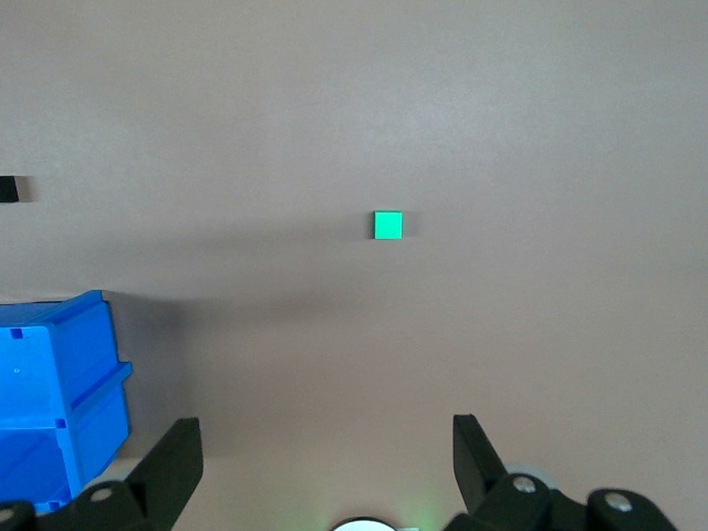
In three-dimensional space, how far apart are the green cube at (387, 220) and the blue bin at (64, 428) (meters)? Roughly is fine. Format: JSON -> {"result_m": 0.47}
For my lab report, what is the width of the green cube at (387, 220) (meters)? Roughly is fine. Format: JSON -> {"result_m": 0.04}
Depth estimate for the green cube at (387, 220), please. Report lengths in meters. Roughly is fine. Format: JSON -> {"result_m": 0.56}
